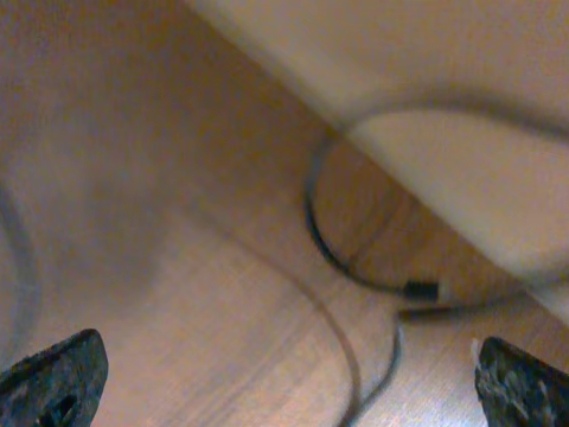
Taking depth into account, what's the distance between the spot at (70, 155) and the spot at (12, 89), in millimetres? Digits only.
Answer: 84
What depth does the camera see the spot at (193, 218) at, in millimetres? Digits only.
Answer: 293
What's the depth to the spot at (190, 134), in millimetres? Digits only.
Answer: 314
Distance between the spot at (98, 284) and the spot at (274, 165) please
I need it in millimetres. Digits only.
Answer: 156
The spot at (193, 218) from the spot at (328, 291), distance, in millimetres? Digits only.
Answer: 114
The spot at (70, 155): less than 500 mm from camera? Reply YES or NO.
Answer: YES
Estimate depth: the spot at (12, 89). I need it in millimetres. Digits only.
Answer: 326
